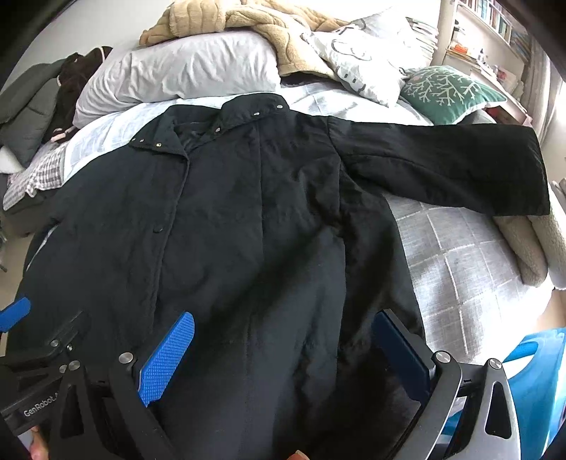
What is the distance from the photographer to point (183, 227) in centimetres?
23.6

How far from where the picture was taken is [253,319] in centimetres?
14.7

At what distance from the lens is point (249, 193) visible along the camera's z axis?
0.264m

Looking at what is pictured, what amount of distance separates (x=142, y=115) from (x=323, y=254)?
642 millimetres

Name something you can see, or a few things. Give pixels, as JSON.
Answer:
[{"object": "green cushion", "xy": [449, 92]}, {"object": "beige blanket", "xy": [247, 21]}]

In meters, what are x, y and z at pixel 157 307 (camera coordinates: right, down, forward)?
(-0.122, 0.061, 0.180)

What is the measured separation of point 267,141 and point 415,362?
1.097ft

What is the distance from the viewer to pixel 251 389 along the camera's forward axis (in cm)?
11.6

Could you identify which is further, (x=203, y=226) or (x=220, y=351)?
(x=203, y=226)

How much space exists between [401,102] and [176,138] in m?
0.720

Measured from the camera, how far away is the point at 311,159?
29.1 centimetres

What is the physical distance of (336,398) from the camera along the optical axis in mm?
128

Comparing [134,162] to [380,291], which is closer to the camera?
[380,291]

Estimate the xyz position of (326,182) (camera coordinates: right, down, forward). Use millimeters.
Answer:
(54, -78, 267)

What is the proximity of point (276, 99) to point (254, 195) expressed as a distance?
25.6 cm

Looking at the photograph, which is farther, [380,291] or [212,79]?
[212,79]

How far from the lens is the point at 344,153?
0.967 ft

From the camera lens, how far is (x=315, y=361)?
0.477 feet
